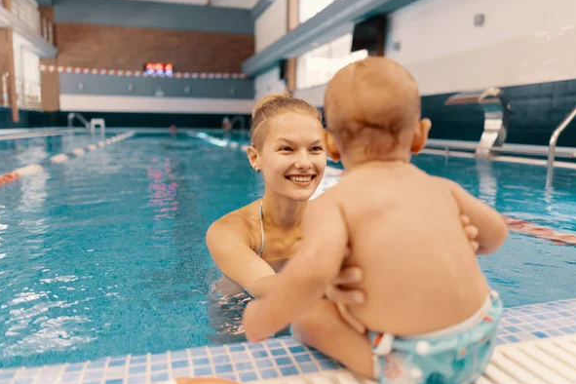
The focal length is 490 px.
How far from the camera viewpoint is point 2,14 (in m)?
14.7

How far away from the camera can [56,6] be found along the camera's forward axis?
79.3 ft

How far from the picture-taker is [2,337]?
2.01 meters

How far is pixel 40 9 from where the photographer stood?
23.9 metres

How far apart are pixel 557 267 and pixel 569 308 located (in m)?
1.23

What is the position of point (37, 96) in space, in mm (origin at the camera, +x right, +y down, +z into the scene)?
(-12108, -4595, 23808)

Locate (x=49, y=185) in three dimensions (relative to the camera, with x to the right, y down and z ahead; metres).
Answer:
(-2.98, -0.08, 6.15)

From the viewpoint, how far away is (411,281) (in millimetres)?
1037

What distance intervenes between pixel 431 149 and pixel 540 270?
924 cm

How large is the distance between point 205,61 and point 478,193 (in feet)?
76.1

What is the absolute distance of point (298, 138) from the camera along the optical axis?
6.57 feet

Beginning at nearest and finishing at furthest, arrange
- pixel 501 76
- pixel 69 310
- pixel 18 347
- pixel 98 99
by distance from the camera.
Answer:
pixel 18 347 → pixel 69 310 → pixel 501 76 → pixel 98 99

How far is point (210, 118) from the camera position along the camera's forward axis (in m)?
27.3

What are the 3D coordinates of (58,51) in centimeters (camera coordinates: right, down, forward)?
(-1132, -696, 2433)

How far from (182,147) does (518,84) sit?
8489mm

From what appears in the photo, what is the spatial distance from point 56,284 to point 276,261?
1274 mm

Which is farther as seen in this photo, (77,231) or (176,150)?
(176,150)

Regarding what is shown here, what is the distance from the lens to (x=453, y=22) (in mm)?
10763

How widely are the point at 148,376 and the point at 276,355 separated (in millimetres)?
357

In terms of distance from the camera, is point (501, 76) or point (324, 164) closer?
point (324, 164)

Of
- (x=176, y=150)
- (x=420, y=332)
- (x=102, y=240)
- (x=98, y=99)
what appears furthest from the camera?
(x=98, y=99)

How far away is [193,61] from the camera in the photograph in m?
26.4

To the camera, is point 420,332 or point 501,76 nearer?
point 420,332
